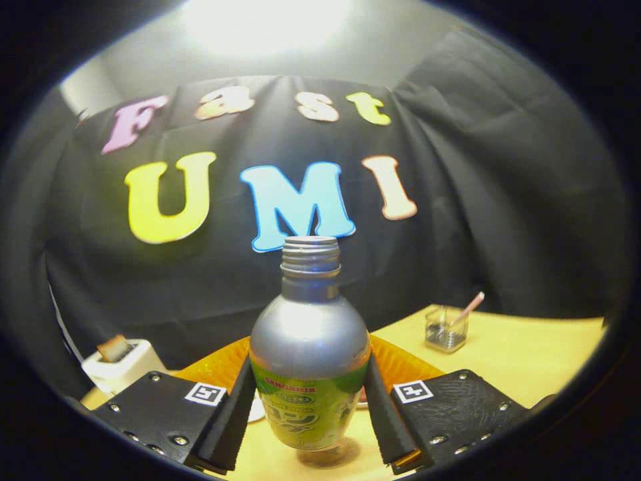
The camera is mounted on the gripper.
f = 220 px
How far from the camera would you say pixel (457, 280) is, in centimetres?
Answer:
78.9 cm
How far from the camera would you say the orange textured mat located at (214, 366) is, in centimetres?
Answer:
8.7 cm
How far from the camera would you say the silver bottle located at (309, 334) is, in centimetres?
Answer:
8.6 cm
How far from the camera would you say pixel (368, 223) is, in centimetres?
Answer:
72.9 cm
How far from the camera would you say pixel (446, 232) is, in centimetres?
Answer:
82.8 cm
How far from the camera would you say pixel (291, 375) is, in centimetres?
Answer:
7.9 cm
